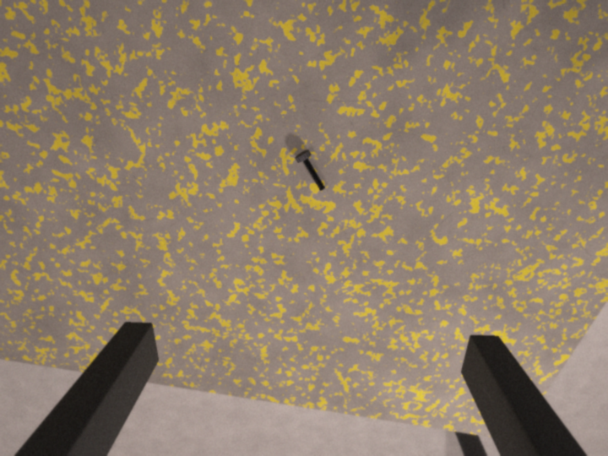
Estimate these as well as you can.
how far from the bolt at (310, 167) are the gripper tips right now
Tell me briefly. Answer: Estimated at 0.24 m.
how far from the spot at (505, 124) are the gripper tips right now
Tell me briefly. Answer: Estimated at 0.31 m.
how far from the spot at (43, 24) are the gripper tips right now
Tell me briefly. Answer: Estimated at 0.35 m.
